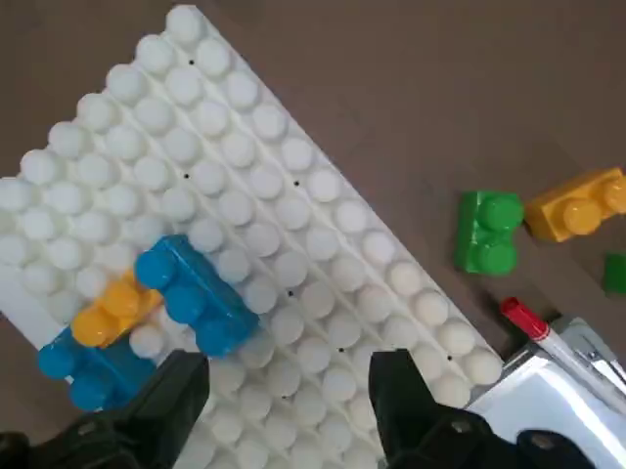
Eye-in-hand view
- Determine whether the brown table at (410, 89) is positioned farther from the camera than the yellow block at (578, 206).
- Yes
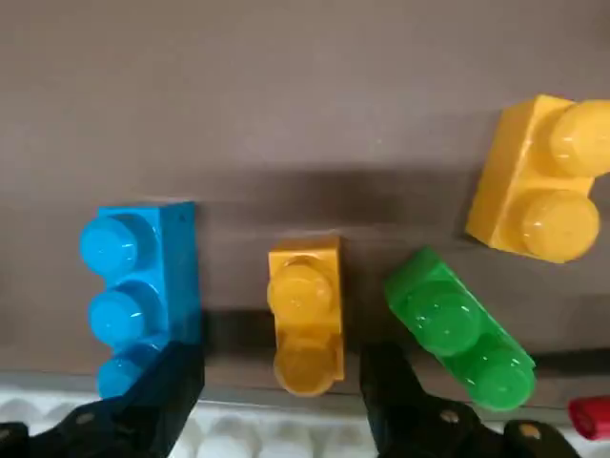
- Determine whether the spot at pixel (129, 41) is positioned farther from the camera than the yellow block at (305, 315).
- Yes
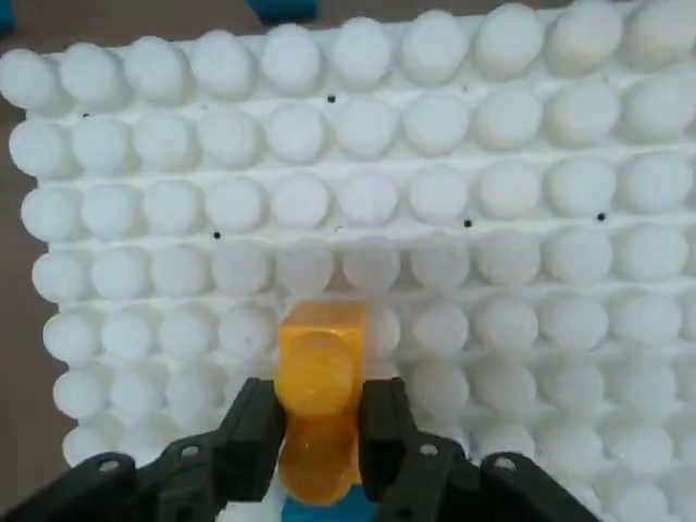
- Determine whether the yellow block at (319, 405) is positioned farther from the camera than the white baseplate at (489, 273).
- No
